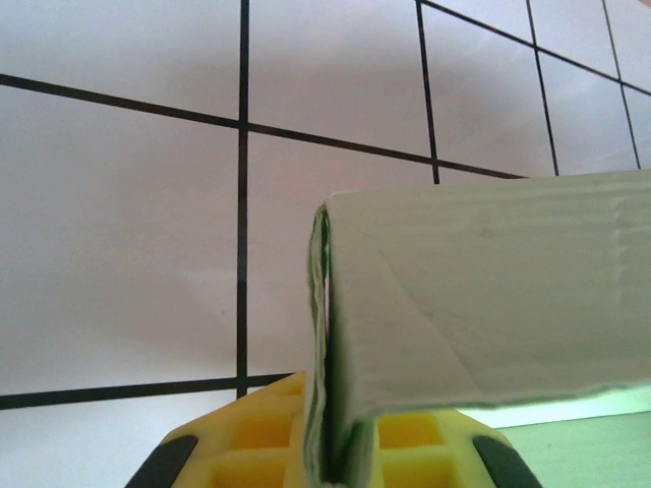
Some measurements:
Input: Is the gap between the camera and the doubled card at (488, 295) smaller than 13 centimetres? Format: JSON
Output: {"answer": true}
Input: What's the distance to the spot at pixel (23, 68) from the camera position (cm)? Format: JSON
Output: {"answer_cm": 13.3}
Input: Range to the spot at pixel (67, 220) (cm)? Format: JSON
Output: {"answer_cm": 13.0}
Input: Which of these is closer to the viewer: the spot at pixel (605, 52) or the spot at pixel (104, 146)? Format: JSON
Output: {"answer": "spot at pixel (104, 146)"}
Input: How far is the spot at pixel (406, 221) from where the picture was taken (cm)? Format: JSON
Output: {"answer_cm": 6.8}
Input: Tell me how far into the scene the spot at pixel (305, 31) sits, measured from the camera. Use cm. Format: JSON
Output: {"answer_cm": 18.8}
